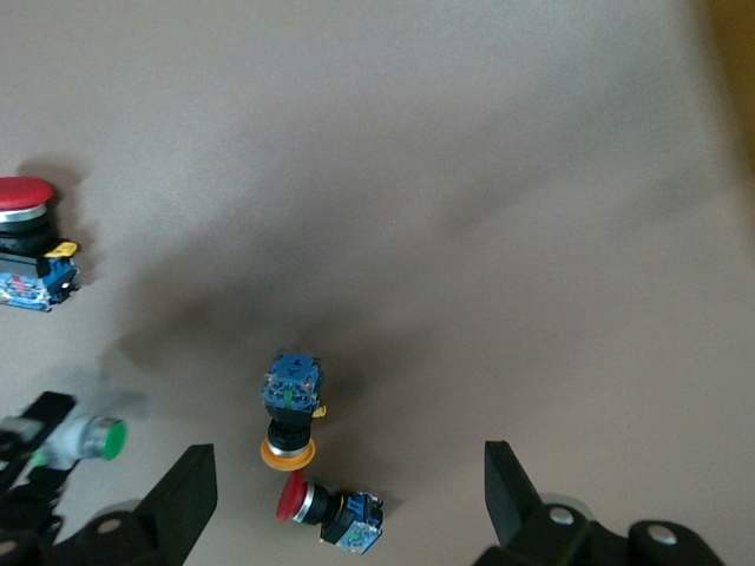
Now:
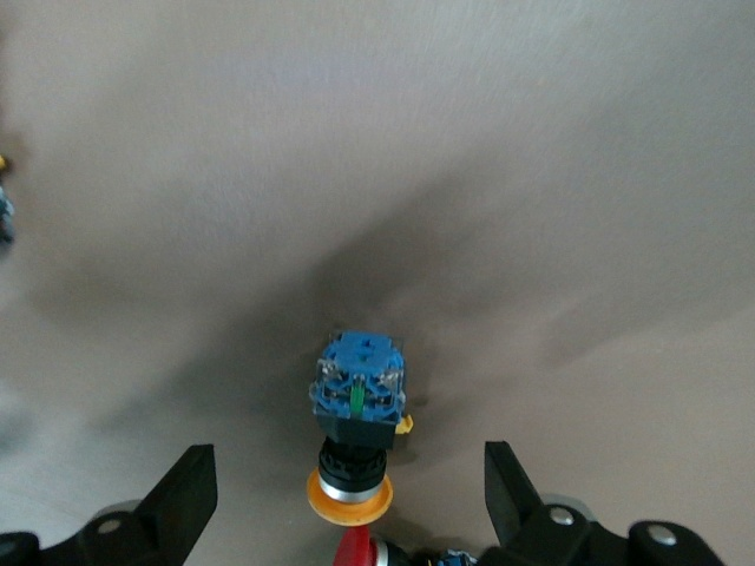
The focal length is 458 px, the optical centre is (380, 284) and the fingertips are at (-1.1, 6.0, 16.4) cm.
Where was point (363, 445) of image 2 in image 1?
[293, 423]
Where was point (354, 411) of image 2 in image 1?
[286, 404]
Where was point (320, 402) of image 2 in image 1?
[266, 398]
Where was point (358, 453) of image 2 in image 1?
[290, 428]
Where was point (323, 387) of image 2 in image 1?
[268, 389]
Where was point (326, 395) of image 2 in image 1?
[269, 394]
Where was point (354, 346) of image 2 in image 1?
[288, 364]
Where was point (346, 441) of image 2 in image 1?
[282, 421]
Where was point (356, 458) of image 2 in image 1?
[289, 430]
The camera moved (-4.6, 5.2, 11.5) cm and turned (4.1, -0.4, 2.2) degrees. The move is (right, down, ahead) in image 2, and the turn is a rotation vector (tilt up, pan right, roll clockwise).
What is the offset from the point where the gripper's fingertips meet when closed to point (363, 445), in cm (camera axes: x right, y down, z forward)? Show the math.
In image 1: (293, 423)
Lens distortion: small
Without the rotation = (293, 423) rotated by (-4.1, 0.4, -2.2) degrees = (300, 463)
Shift in x = 300 - 363 = -63 px
Pixels from centre = 300 - 380 = -80 px
Depth = (focal length × move right - pixels from centre × move ahead) / shift = (458 × (-4.6) - (-80) × 11.5) / (-63) = (-2106.8 - (-920)) / (-63) = -1186.8 / (-63) = 18.8 cm
Right of the camera = (x - centre x) × depth / focal length = (363 - 380) × 18.8 / 458 = -0.7 cm
Down from the camera = (y - centre y) × depth / focal length = (445 - 284) × 18.8 / 458 = 6.6 cm
From the fingertips = (right, down, depth) - fingertips = (-0.7, 6.6, 18.8) - (-1.1, 6.0, 16.4) = (0.4, 0.6, 2.4) cm
Between the fingers? no
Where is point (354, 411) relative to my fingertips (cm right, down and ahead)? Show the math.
In image 1: (286, 404)
Lens distortion: small
Without the rotation = (286, 404) rotated by (-4.1, 0.4, -2.2) degrees = (293, 443)
Shift in x = 293 - 354 = -61 px
Pixels from centre = 293 - 380 = -87 px
Depth = (focal length × move right - pixels from centre × move ahead) / shift = (458 × (-4.6) - (-87) × 11.5) / (-61) = (-2106.8 - (-1000.5)) / (-61) = -1106.3 / (-61) = 18.1 cm
Right of the camera = (x - centre x) × depth / focal length = (354 - 380) × 18.1 / 458 = -1.0 cm
Down from the camera = (y - centre y) × depth / focal length = (411 - 284) × 18.1 / 458 = 5.0 cm
From the fingertips = (right, down, depth) - fingertips = (-1.0, 5.0, 18.1) - (-1.1, 6.0, 16.4) = (0.1, -1.0, 1.7) cm
Between the fingers? no
